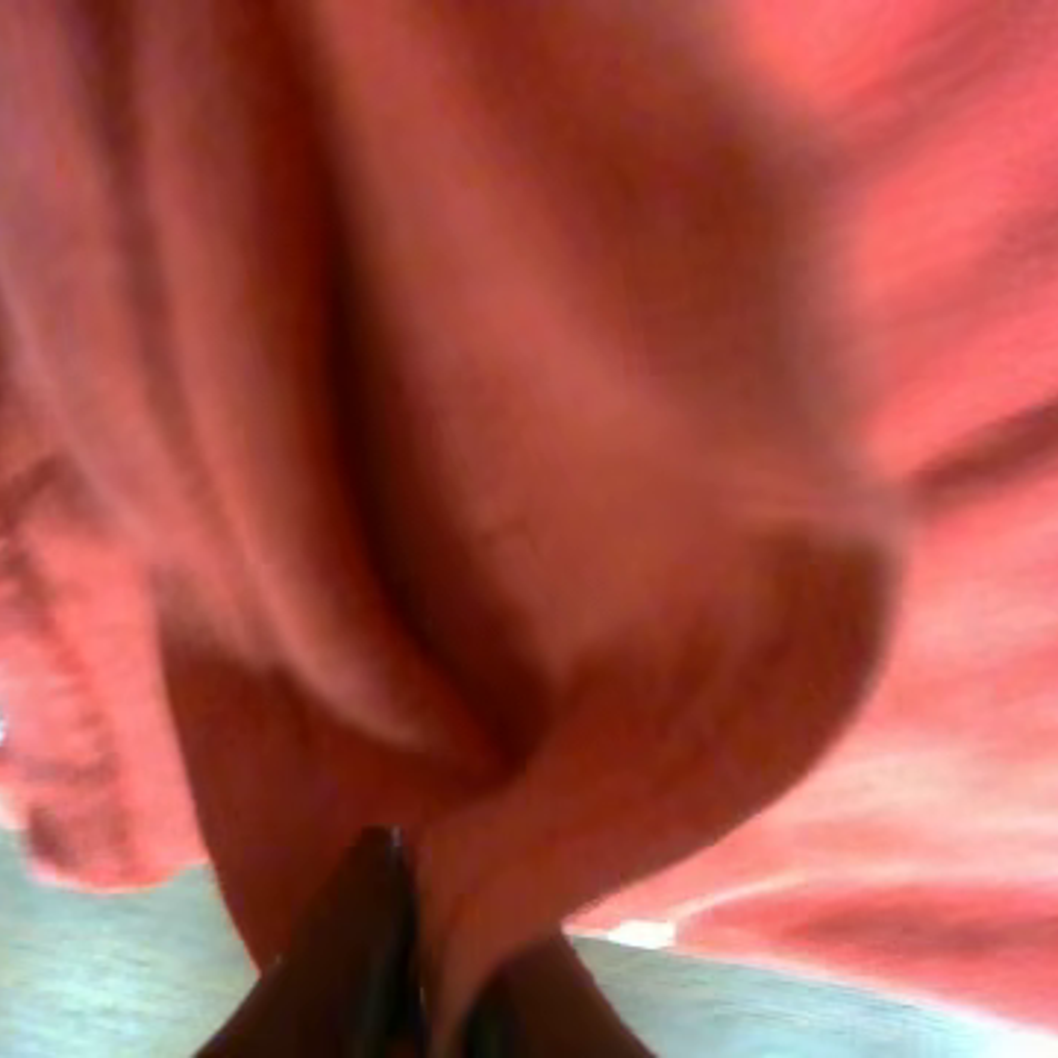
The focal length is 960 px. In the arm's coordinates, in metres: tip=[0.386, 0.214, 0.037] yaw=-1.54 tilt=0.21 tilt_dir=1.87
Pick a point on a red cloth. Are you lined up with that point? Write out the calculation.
Red cloth: at (362, 395)
Where the gripper would land: (470, 698)
Offset right in the picture ≈ -0.014 m
Offset up in the picture ≈ 0.037 m
Picture right, in the arm's axes = (cos(yaw), sin(yaw)) = (cos(-1.54), sin(-1.54)) = (0.031, -1.000)
Picture up, in the arm's axes = (-sin(yaw), cos(yaw)) = (1.000, 0.031)
Move = offset right * picture right + offset up * picture up = -0.014 * (0.031, -1.000) + 0.037 * (1.000, 0.031) = (0.037, 0.015) m
Target = tip + move = (0.386, 0.214) + (0.037, 0.015) = (0.423, 0.229) m
Distance to move = sqrt(0.037^2 + 0.015^2) = 0.040 m
Lined up (within 0.02 m)? 0.040 >= 0.02, so no
